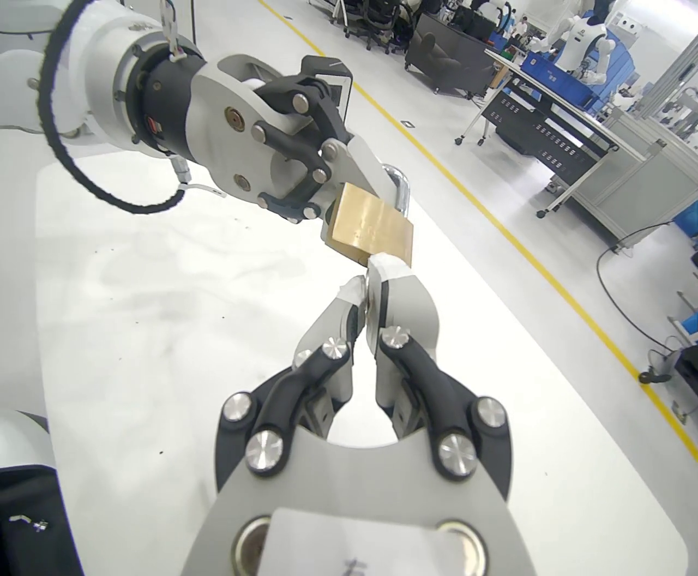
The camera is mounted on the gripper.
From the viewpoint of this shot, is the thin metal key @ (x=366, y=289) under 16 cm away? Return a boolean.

true

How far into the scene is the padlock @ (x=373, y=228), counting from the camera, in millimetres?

132 mm

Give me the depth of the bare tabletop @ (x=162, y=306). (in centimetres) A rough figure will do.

29 cm

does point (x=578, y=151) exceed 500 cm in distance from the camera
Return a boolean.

false

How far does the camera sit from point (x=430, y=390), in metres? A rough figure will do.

0.07 m

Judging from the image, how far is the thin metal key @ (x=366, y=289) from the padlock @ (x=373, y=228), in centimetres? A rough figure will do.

3 cm

